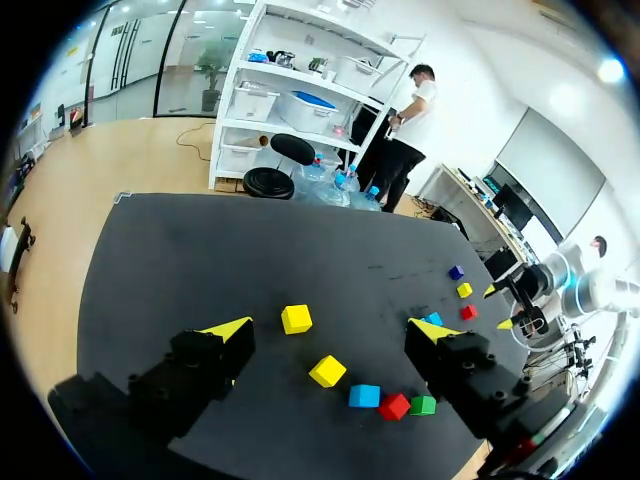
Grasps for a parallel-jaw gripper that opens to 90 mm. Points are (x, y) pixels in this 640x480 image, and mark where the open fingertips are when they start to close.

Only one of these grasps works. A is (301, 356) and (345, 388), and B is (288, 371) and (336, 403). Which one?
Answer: A

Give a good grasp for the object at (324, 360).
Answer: [[309, 359], [339, 384]]

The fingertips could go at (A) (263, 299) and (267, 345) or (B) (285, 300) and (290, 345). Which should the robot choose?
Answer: B

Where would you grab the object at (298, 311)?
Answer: [[265, 312], [322, 326]]

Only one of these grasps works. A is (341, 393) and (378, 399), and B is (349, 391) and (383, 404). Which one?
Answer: A

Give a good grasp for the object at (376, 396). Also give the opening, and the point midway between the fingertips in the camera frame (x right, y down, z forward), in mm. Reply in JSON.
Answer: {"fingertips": [[352, 370], [367, 423]], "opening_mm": 85, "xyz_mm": [41, 206, 227]}

